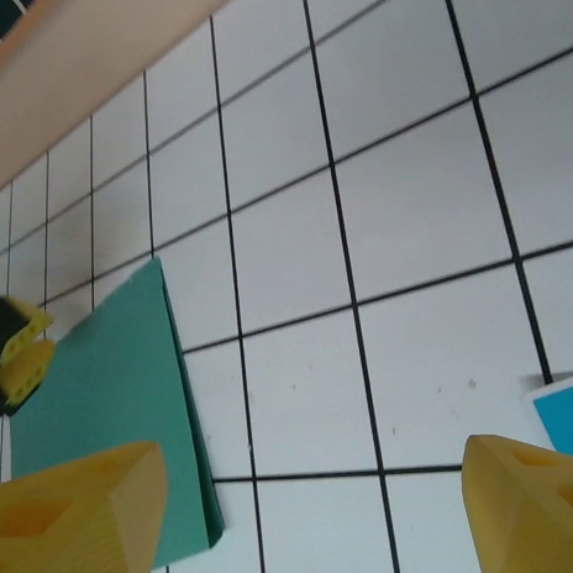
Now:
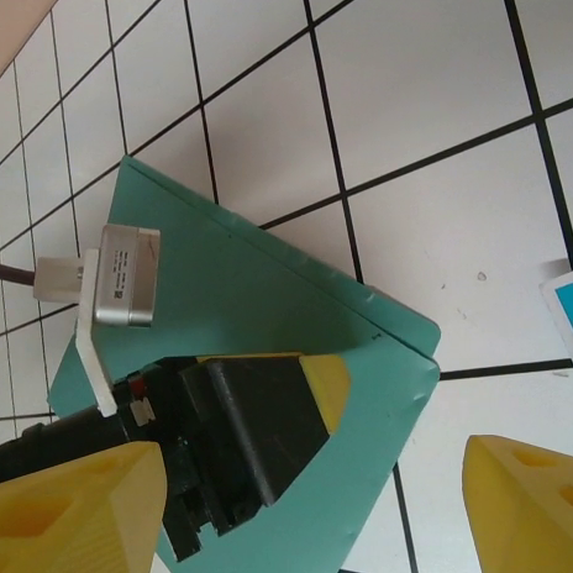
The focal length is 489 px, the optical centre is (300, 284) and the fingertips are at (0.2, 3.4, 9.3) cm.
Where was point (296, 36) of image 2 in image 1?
[320, 169]
